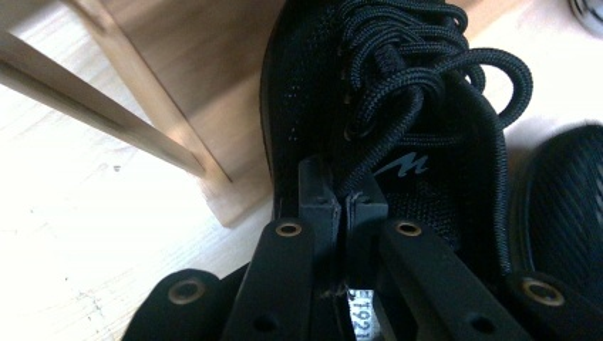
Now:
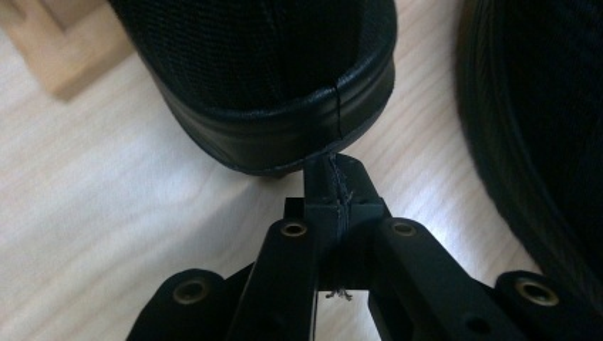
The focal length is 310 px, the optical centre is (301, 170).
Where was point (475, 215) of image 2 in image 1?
hidden
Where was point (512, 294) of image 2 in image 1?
on the gripper
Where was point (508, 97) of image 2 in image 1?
[530, 258]
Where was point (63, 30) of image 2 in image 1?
[231, 182]
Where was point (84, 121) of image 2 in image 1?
[241, 242]
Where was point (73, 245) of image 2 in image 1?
hidden
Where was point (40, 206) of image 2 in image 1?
hidden
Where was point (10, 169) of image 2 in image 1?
hidden
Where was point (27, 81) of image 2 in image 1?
[202, 211]
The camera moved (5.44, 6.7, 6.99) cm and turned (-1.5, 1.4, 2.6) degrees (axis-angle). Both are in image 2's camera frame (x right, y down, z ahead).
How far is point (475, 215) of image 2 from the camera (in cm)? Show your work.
Match in image 1: hidden, so can't triangulate
Depth by eye ≈ 12.8 cm
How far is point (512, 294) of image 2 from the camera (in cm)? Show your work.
Match in image 1: it moves with the camera, so can't triangulate
Depth by eye ≈ 5.6 cm
